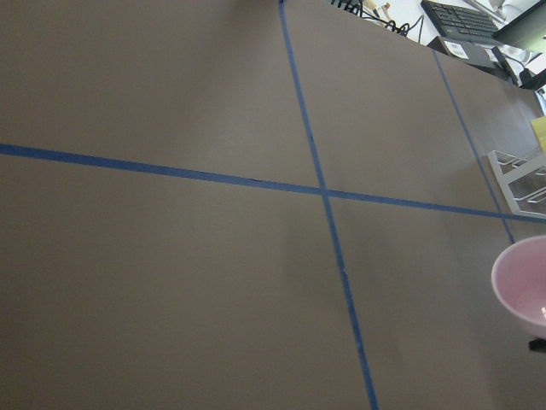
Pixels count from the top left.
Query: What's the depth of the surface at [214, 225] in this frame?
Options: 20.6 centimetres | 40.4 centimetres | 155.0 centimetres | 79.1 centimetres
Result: 40.4 centimetres
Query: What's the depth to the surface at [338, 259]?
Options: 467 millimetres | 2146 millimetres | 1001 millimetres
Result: 467 millimetres
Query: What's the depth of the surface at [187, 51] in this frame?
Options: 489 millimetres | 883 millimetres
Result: 489 millimetres
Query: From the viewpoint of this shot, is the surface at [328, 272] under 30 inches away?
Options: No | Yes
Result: Yes
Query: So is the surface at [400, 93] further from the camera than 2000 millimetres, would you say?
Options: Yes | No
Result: No
